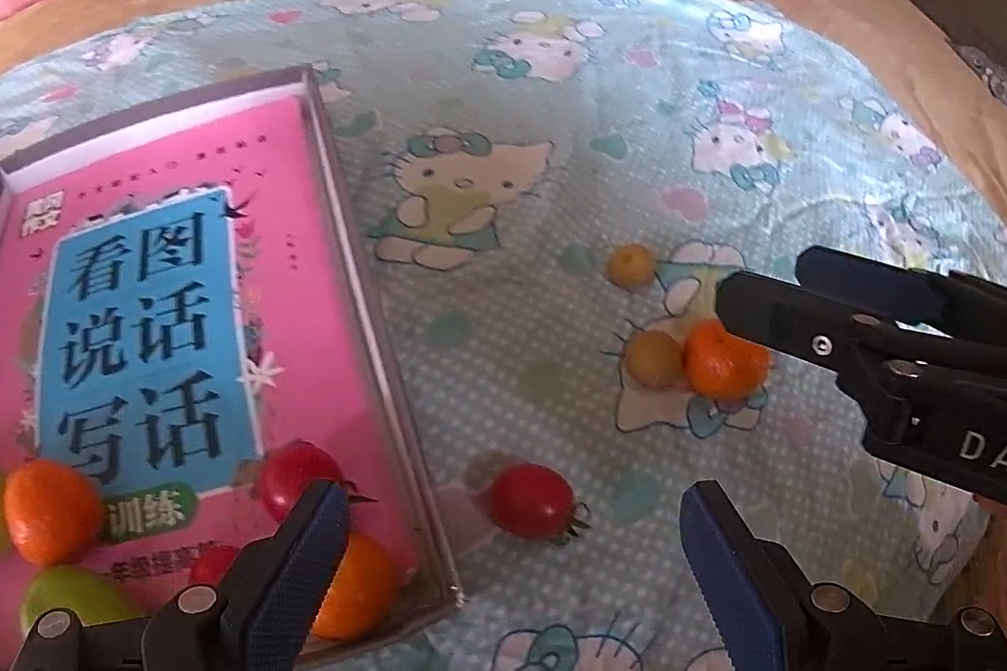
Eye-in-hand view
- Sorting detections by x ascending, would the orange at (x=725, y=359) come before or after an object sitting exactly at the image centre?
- After
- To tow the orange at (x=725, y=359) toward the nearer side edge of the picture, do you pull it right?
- Yes
